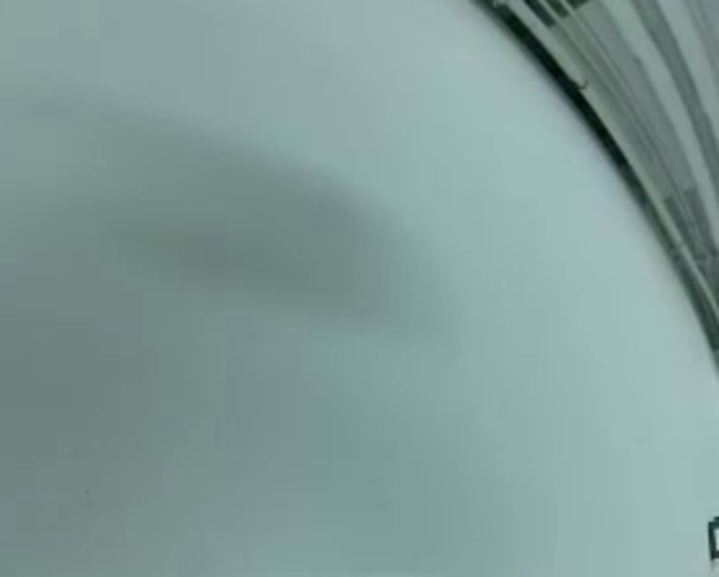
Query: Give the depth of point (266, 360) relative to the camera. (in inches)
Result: 6.1 inches.
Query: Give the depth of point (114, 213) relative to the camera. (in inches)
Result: 5.7 inches.
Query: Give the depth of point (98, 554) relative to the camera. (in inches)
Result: 3.3 inches.
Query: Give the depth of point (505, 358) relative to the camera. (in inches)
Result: 10.8 inches.
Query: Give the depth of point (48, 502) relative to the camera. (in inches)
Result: 3.3 inches.
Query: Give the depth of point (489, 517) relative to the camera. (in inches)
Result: 7.5 inches.
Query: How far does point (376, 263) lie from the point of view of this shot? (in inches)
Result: 9.0 inches.
